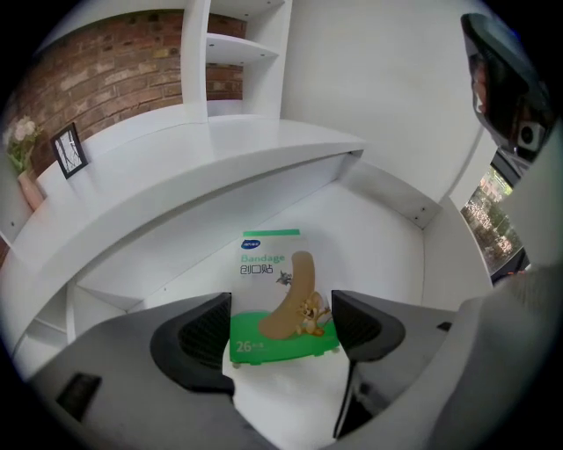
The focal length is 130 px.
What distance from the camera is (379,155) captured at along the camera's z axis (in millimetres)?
503

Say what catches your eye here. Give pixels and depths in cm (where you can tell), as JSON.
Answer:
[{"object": "green-and-white bandage box", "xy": [280, 295], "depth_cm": 9.5}, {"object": "open desk drawer", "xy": [377, 220], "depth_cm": 24.1}, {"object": "flower vase", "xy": [21, 145]}]

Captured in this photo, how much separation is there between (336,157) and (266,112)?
40.7cm

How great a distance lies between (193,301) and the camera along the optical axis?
68 millimetres

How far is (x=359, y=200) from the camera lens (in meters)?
0.29

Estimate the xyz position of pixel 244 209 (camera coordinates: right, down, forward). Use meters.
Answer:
(-0.044, -0.017, 0.150)

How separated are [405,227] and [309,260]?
28.5 centimetres

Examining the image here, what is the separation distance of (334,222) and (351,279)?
4.13 inches

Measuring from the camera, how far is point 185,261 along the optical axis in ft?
0.40

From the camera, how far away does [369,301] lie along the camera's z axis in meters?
0.06

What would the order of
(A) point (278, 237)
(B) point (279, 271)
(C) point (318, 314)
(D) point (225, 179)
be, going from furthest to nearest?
(A) point (278, 237) > (B) point (279, 271) > (C) point (318, 314) > (D) point (225, 179)

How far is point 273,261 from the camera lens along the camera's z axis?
113 millimetres

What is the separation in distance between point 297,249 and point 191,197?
3.73 inches

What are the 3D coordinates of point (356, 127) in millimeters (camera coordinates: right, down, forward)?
(355, -464, 505)

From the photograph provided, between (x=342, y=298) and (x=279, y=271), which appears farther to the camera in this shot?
(x=279, y=271)

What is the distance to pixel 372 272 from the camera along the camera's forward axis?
15.7 centimetres

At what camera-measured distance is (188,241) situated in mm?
112

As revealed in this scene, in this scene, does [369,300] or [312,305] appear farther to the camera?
[312,305]
